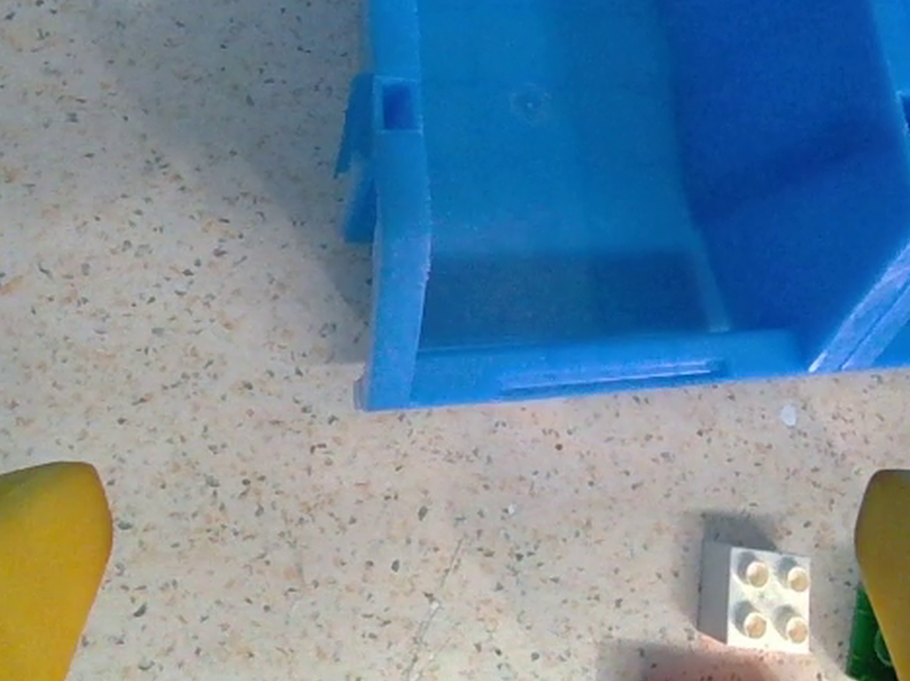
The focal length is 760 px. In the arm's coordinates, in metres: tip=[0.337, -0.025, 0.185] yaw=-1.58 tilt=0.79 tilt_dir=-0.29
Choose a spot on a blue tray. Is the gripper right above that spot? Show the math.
Blue tray: pixel (390, 253)
Spot straight below the gripper: (348, 469)
Error right in the picture ≈ -0.003 m
Error up in the picture ≈ 0.048 m
Picture right, in the arm's axes = (cos(yaw), sin(yaw)) = (cos(-1.58), sin(-1.58)) = (-0.009, -1.000)
Picture up, in the arm's axes = (-sin(yaw), cos(yaw)) = (1.000, -0.009)
Move = error right * picture right + error up * picture up = -0.003 * (-0.009, -1.000) + 0.048 * (1.000, -0.009) = (0.048, 0.003) m
Target = tip + move = (0.337, -0.025) + (0.048, 0.003) = (0.385, -0.022) m
Length of the move = sqrt(0.048^2 + 0.003^2) = 0.048 m
Lined up (within 0.02 m)? 0.048 >= 0.02, so no
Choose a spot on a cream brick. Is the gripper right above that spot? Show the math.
Cream brick: pixel (755, 598)
Spot straight below the gripper: (348, 469)
Error right in the picture ≈ 0.138 m
Error up in the picture ≈ -0.043 m
Picture right, in the arm's axes = (cos(yaw), sin(yaw)) = (cos(-1.58), sin(-1.58)) = (-0.009, -1.000)
Picture up, in the arm's axes = (-sin(yaw), cos(yaw)) = (1.000, -0.009)
Move = error right * picture right + error up * picture up = 0.138 * (-0.009, -1.000) + (-0.043) * (1.000, -0.009) = (-0.044, -0.138) m
Target = tip + move = (0.337, -0.025) + (-0.044, -0.138) = (0.293, -0.163) m
Length of the move = sqrt((-0.044)^2 + (-0.138)^2) = 0.145 m
Lined up (within 0.02 m)? 0.145 >= 0.02, so no
